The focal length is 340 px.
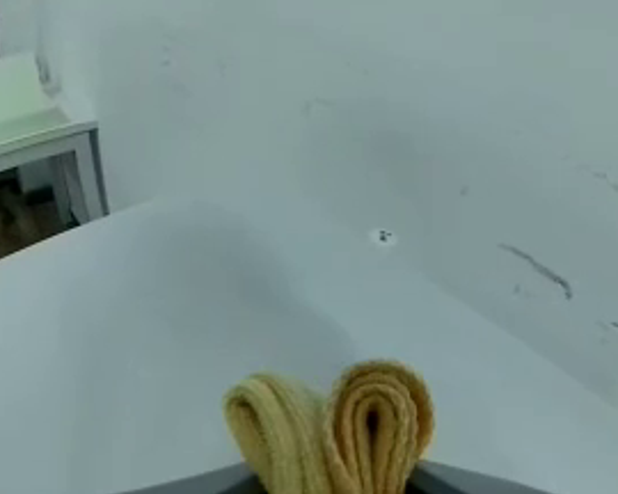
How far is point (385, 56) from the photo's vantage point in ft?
1.06

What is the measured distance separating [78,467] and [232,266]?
13.2 cm

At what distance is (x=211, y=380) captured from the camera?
5.62 inches

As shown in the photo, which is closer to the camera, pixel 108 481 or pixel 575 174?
pixel 108 481

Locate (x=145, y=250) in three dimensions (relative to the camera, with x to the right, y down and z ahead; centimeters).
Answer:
(-10.2, 0.0, 20.9)

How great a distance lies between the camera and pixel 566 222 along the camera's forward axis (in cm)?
24.8

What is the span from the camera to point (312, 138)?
422 mm

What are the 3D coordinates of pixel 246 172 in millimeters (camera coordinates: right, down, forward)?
(-98, -116, 538)

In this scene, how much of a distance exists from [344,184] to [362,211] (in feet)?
0.13

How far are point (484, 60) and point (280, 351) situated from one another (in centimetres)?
28.4

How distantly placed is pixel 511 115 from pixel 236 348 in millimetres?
278

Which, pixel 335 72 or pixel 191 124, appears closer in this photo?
pixel 335 72

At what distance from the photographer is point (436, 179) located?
1.068 feet

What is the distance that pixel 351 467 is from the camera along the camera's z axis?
0.254 ft

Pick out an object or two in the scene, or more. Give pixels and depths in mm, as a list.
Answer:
- white wall (577, 88): 214 mm

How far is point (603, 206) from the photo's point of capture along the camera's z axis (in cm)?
22.3

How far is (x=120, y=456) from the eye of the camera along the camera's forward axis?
109mm

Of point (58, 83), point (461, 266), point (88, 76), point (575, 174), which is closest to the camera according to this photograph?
point (575, 174)
